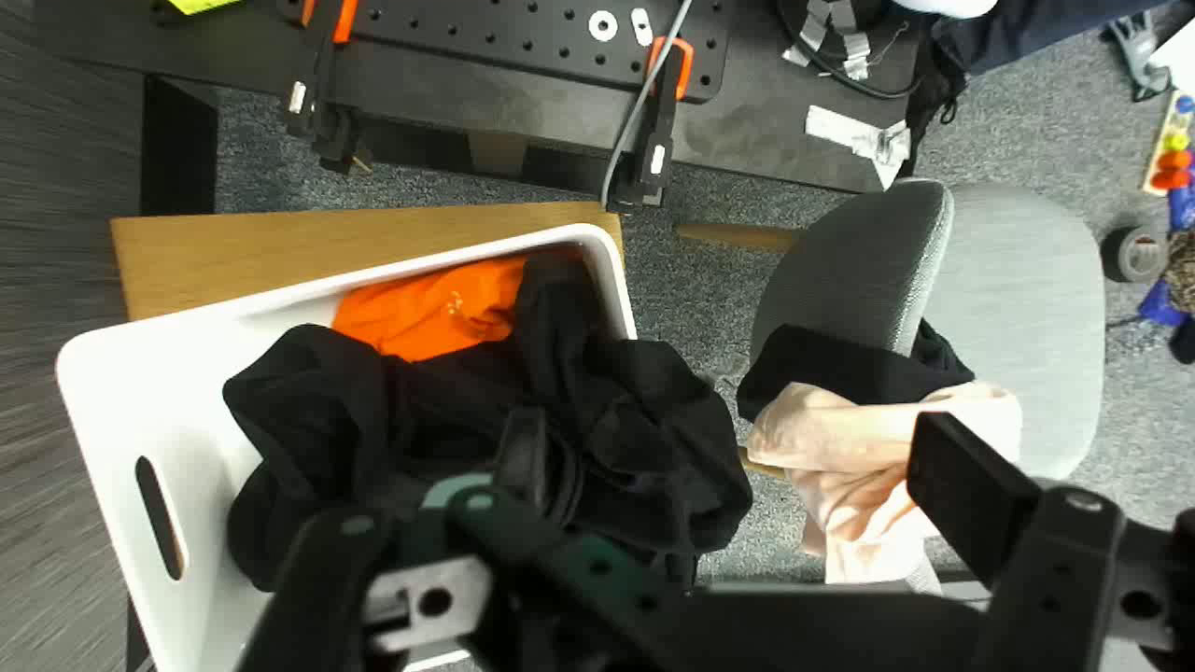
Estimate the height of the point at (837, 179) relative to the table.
Approx. 0.0 inches.
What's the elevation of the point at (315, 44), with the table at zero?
Approx. 1.2 inches.
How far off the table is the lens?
Approx. 19.8 inches.
